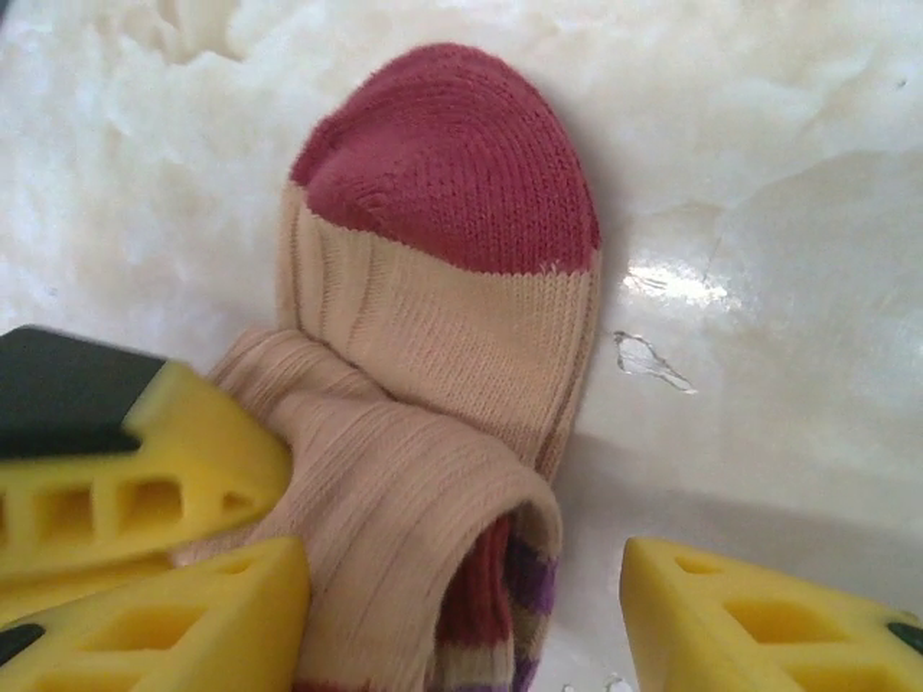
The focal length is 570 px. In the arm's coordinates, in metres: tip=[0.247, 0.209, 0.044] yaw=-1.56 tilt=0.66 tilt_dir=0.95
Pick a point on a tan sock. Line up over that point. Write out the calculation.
Tan sock: pixel (433, 332)
Going straight down, the gripper lands at: (465, 566)
Offset right in the image ≈ -0.022 m
Offset up in the image ≈ 0.037 m
Image right, in the arm's axes = (cos(yaw), sin(yaw)) = (cos(-1.56), sin(-1.56)) = (0.011, -1.000)
Image up, in the arm's axes = (-sin(yaw), cos(yaw)) = (1.000, 0.011)
Move = offset right × image right + offset up × image up = -0.022 × (0.011, -1.000) + 0.037 × (1.000, 0.011) = (0.037, 0.022) m
Goal = tip + move = (0.247, 0.209) + (0.037, 0.022) = (0.284, 0.231) m
Length of the move = √(0.037² + 0.022²) = 0.043 m
Already lined up (within 0.02 m)? 0.043 ≥ 0.02, so no
